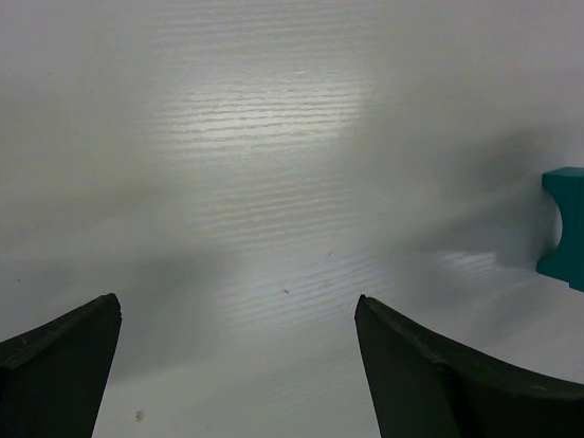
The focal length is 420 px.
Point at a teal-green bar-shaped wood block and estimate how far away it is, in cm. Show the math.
Pixel: (566, 184)
Endpoints: (562, 168), (562, 280)
Apparent size = 280 - 168 = 112 px
True size ≈ 7.8 cm
Distance from the camera = focal length · true size / apparent size = 420 · 7.8 / 112 = 29.2 cm
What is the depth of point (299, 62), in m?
0.20
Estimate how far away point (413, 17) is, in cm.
21.8
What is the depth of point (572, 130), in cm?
28.0
